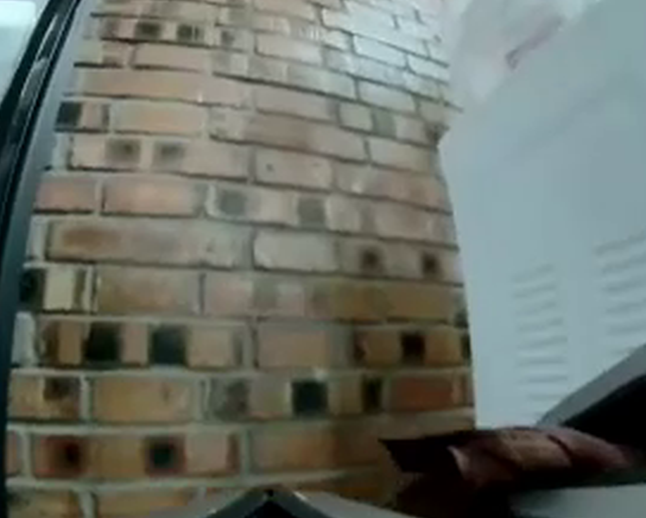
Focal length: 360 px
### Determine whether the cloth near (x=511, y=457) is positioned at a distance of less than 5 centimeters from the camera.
No

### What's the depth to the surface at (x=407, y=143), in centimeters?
I'd estimate 60.2 centimeters.

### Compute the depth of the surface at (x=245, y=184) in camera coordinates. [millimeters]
About 458 millimeters.

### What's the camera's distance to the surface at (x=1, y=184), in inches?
I'd estimate 7.8 inches.

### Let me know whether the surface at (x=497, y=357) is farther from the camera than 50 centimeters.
No

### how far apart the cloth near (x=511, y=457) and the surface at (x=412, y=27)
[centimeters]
It's about 86.3 centimeters.

